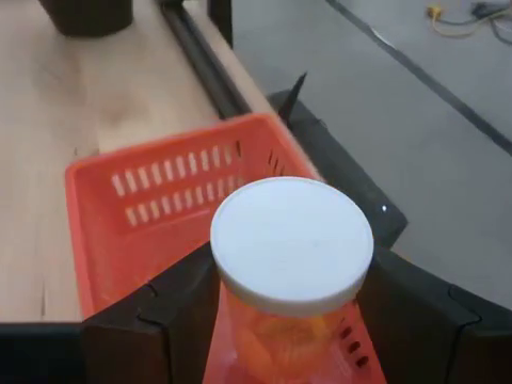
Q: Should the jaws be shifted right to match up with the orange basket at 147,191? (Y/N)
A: N
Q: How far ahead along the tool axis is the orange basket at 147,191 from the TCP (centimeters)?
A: 8.5 cm
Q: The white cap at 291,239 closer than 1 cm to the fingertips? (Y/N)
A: N
